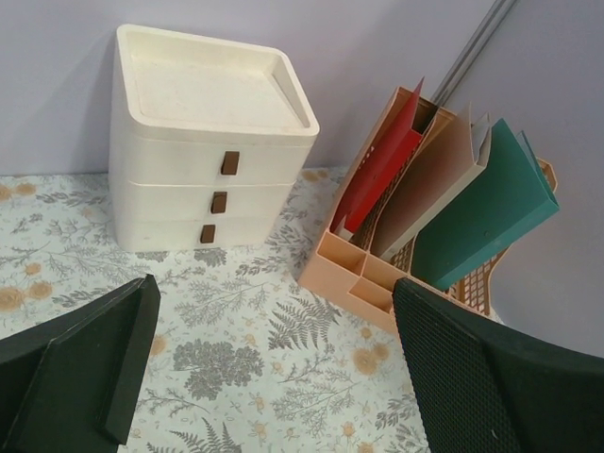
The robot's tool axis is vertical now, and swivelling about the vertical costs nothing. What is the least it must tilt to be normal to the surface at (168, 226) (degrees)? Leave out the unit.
89
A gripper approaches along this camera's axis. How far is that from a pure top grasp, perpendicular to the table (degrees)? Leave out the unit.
48
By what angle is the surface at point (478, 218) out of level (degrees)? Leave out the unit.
83
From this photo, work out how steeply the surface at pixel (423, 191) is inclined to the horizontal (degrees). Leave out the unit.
83
